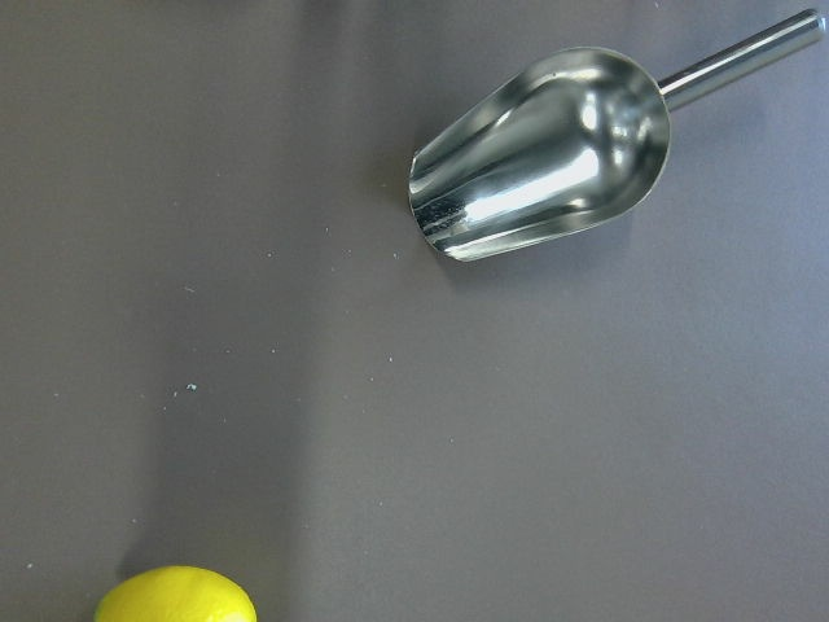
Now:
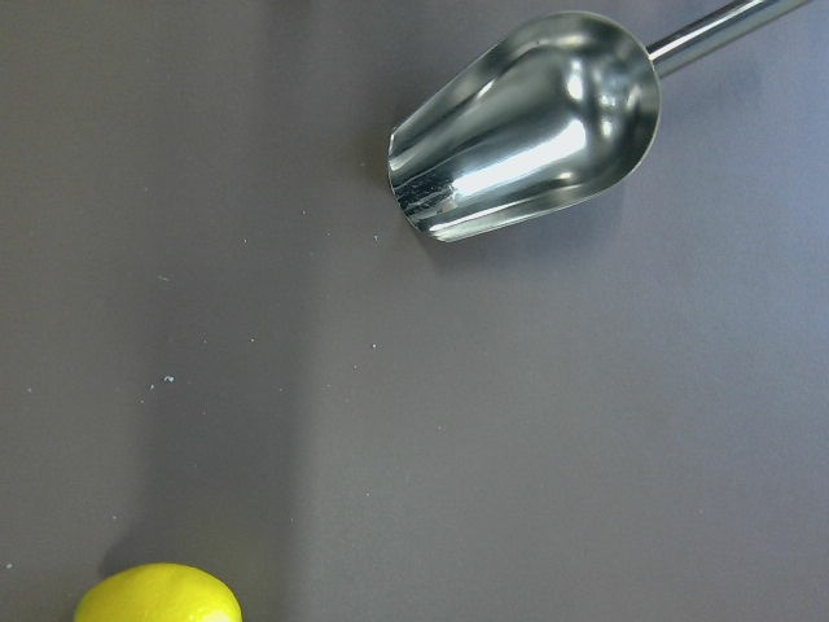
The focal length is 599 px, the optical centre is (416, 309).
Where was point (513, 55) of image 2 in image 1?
[530, 86]
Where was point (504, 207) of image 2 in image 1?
[516, 231]
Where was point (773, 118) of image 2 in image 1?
[777, 151]
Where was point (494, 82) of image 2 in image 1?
[511, 112]
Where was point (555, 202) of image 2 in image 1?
[566, 227]
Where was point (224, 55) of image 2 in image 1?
[255, 78]
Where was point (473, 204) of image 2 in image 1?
[485, 227]
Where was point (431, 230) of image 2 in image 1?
[447, 250]
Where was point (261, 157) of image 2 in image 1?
[286, 176]
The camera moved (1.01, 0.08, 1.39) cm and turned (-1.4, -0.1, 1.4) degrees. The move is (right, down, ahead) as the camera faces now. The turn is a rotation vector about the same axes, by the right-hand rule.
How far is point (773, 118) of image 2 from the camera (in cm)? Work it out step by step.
Same point in image 1: (777, 151)
Lens distortion: small
Without the rotation = (777, 151) rotated by (1.4, 0.1, -1.4) degrees = (777, 126)
Parallax in y = 126 - 118 = 8 px, too small to triangulate
Depth ≈ 35.4 cm
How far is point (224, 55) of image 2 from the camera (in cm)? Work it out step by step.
Same point in image 1: (255, 78)
Lens distortion: small
Without the rotation = (255, 78) rotated by (1.4, 0.1, -1.4) degrees = (249, 65)
Parallax in x = 249 - 224 = 25 px
Pixels from centre = 249 - 416 = -167 px
Depth = (focal length * move right - pixels from centre * move ahead) / parallax = (599 * 1.01 - (-167) * 1.39) / 25 = (604.99 - (-232.13)) / 25 = 837.12 / 25 = 33.5 cm
